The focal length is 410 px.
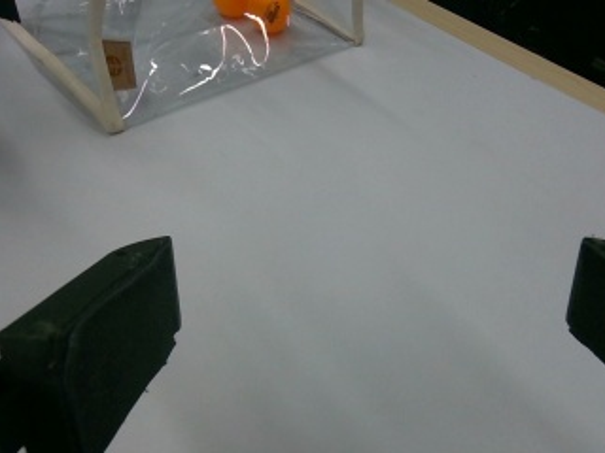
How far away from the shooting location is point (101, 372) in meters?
0.065

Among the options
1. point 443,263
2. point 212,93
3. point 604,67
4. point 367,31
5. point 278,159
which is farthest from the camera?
point 604,67

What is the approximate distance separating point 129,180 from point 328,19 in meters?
0.275

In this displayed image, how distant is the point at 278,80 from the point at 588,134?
0.260 meters

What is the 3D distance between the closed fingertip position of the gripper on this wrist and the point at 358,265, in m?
0.118

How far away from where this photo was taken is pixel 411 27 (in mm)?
431

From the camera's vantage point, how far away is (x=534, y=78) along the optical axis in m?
0.374

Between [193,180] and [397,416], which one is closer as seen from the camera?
[397,416]

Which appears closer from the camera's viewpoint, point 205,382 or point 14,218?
point 205,382

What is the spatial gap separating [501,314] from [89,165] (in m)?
0.263

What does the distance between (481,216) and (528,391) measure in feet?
0.364

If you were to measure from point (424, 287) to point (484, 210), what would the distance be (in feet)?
0.258

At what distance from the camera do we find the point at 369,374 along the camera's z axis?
18.8 centimetres

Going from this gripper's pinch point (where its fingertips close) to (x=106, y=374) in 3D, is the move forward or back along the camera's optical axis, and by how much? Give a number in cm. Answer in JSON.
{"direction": "back", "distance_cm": 4.5}

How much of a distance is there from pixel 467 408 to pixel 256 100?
260 mm

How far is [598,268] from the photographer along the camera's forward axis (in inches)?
3.05

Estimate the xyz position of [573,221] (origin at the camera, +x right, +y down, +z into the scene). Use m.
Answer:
(0.177, -0.003, 0.252)

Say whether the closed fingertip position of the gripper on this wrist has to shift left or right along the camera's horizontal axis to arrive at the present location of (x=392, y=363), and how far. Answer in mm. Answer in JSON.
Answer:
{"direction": "right", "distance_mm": 24}

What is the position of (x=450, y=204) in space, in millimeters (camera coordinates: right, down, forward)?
(97, -14, 260)

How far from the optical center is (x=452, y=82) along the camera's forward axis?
1.188ft

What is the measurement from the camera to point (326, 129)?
30.9cm

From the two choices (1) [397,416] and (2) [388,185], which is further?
(2) [388,185]

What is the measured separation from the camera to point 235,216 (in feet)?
0.816

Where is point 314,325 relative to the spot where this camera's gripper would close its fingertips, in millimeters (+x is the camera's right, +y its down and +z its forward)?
(-12, 41, 92)

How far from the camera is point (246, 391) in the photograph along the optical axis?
183mm

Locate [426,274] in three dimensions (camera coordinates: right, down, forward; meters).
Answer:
(0.070, 0.027, 0.225)

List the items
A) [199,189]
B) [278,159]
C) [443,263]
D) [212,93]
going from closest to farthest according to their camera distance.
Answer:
[443,263] < [199,189] < [278,159] < [212,93]
